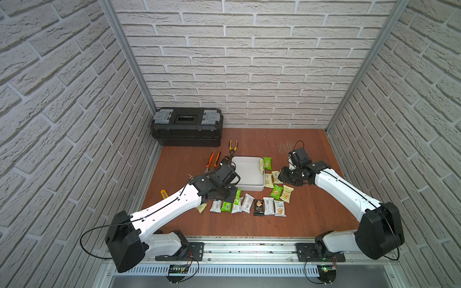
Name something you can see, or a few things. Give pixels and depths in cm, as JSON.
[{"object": "black cookie packet", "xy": [259, 205], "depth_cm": 87.3}, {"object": "yellow handled small pliers", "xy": [232, 153], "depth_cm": 109.4}, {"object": "black toolbox", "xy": [192, 127], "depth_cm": 100.3}]
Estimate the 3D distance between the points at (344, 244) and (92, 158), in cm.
93.6
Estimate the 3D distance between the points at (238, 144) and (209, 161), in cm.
22.6
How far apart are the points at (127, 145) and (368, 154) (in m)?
1.22
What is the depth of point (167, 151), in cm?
111.0
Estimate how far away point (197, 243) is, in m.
0.78
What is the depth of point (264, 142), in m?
1.16
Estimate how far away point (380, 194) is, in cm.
81.6
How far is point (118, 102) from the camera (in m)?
0.80
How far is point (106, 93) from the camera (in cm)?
71.9
